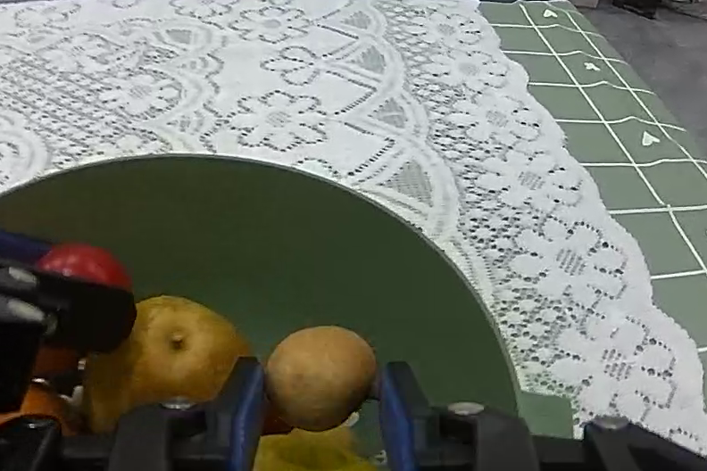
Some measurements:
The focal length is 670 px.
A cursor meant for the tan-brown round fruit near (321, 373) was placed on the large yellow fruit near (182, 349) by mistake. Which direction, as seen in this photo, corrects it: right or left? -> right
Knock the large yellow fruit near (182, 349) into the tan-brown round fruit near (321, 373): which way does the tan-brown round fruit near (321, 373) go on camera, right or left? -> right
